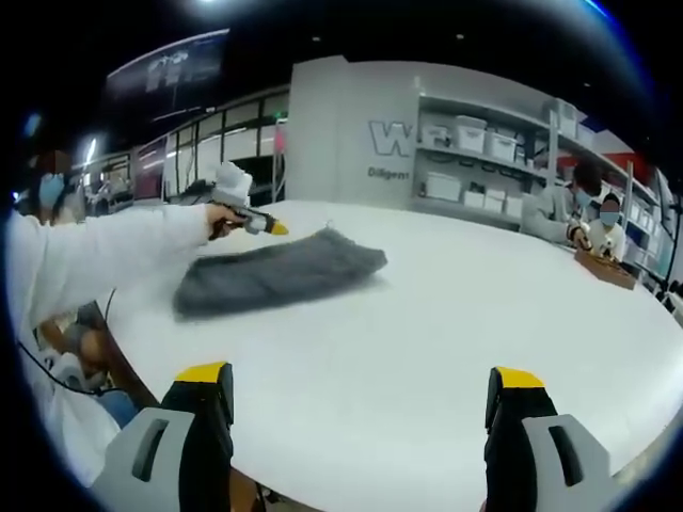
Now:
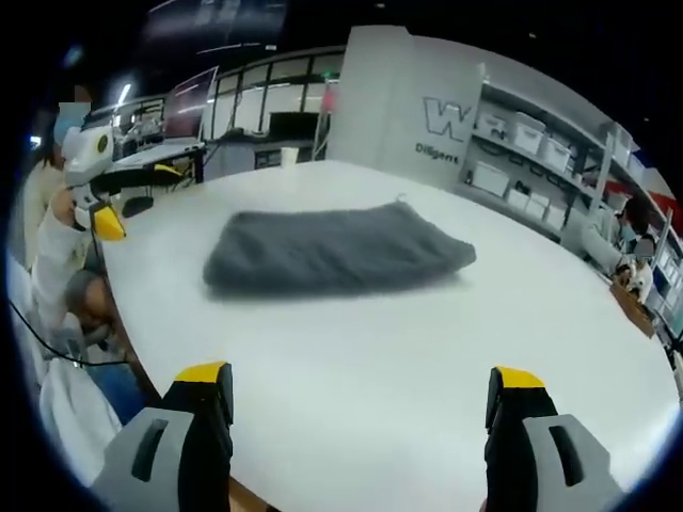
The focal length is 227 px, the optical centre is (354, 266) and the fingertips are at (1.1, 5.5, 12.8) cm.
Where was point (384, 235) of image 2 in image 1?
[310, 257]
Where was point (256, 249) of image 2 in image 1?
[214, 283]
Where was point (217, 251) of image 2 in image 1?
[183, 288]
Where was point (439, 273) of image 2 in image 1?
[349, 280]
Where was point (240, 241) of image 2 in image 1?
[201, 279]
